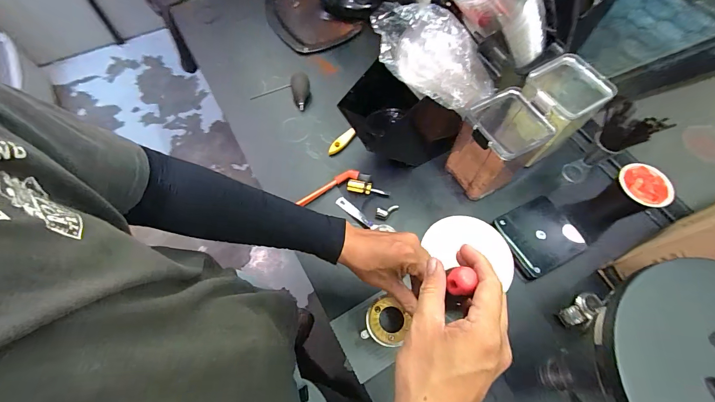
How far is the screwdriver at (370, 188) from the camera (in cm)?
62.6
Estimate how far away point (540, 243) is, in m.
0.578
